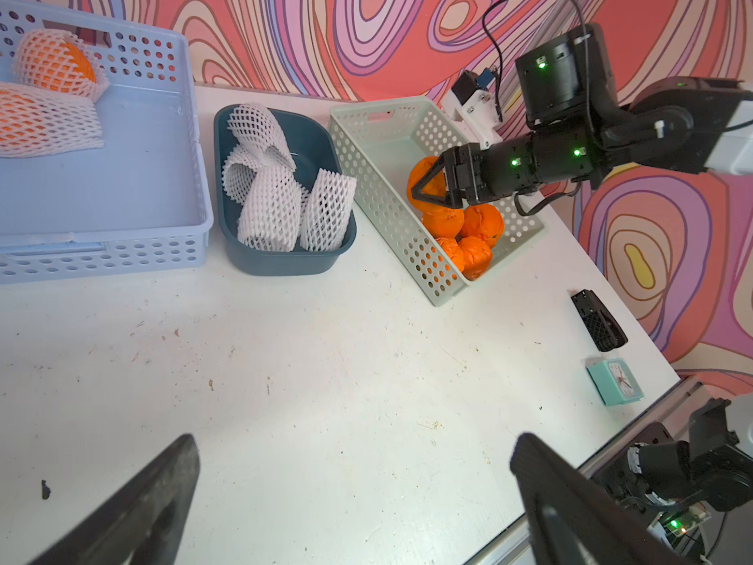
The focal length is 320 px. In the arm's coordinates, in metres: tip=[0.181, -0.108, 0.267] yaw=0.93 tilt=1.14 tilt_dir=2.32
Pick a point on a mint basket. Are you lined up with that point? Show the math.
Mint basket: pixel (391, 236)
Spot straight below the gripper: (250, 501)
Offset right in the image: about 0.146 m
Offset up in the image: about 0.315 m
Image right, in the arm's axes = (cos(yaw), sin(yaw)) = (cos(0.93), sin(0.93)) = (0.598, 0.802)
Image up, in the arm's axes = (-sin(yaw), cos(yaw)) = (-0.802, 0.598)
Move = offset right * image right + offset up * image up = 0.146 * (0.598, 0.802) + 0.315 * (-0.802, 0.598) = (-0.165, 0.305) m
New position = tip + move = (0.181, -0.108) + (-0.165, 0.305) = (0.016, 0.197) m
Distance to move = sqrt((-0.165)^2 + 0.305^2) = 0.347 m
Lined up (within 0.02 m)? 0.347 >= 0.02, so no
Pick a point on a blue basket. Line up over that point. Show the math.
Blue basket: pixel (41, 262)
Spot straight below the gripper: (250, 501)
Offset right in the image: about -0.221 m
Offset up in the image: about 0.164 m
Image right, in the arm's axes = (cos(yaw), sin(yaw)) = (cos(0.93), sin(0.93)) = (0.598, 0.802)
Image up, in the arm's axes = (-sin(yaw), cos(yaw)) = (-0.802, 0.598)
Move = offset right * image right + offset up * image up = -0.221 * (0.598, 0.802) + 0.164 * (-0.802, 0.598) = (-0.264, -0.079) m
New position = tip + move = (0.181, -0.108) + (-0.264, -0.079) = (-0.083, -0.187) m
Distance to move = sqrt((-0.264)^2 + (-0.079)^2) = 0.276 m
Lined up before moving (within 0.02 m)? 0.276 >= 0.02, so no
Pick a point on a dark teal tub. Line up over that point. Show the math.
Dark teal tub: pixel (282, 266)
Spot straight below the gripper: (250, 501)
Offset right in the image: about -0.008 m (as if seen from straight overhead; perspective puts the point's pixel right of the landing spot)
Offset up in the image: about 0.212 m
Image right, in the arm's axes = (cos(yaw), sin(yaw)) = (cos(0.93), sin(0.93)) = (0.598, 0.802)
Image up, in the arm's axes = (-sin(yaw), cos(yaw)) = (-0.802, 0.598)
Move = offset right * image right + offset up * image up = -0.008 * (0.598, 0.802) + 0.212 * (-0.802, 0.598) = (-0.175, 0.120) m
New position = tip + move = (0.181, -0.108) + (-0.175, 0.120) = (0.006, 0.012) m
Distance to move = sqrt((-0.175)^2 + 0.120^2) = 0.212 m
Lined up before moving (within 0.02 m)? 0.212 >= 0.02, so no
